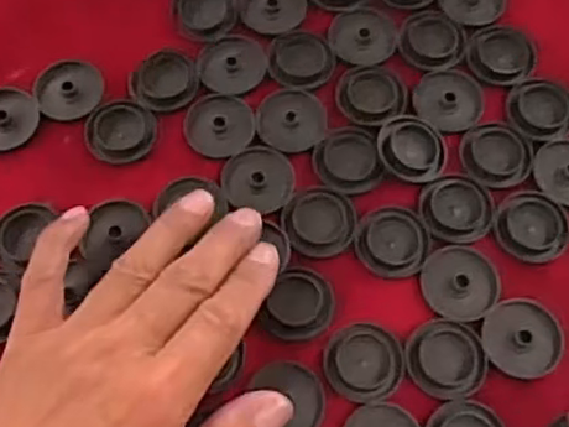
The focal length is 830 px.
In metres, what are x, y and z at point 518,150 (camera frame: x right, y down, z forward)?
(0.108, -0.030, 0.390)

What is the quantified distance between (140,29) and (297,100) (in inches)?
3.48

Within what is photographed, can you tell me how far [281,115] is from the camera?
0.392m

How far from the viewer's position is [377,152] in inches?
15.03

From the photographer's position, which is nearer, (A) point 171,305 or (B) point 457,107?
(A) point 171,305

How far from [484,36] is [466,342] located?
15.3 centimetres

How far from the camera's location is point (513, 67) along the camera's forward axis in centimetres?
40.7

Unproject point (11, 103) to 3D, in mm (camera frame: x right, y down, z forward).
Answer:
(-131, -53, 391)

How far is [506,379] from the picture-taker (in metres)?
0.351

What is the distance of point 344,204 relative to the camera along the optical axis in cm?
37.8

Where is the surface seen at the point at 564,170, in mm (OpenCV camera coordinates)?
(128, -20, 386)

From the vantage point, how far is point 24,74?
15.71 inches

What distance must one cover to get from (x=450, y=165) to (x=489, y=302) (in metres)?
0.067

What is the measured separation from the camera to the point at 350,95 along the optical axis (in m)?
0.400

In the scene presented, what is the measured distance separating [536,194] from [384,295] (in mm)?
83

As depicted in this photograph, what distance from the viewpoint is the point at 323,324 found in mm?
355

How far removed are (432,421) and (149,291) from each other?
0.127m

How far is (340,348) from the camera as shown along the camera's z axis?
352 mm

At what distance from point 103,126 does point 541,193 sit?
204mm
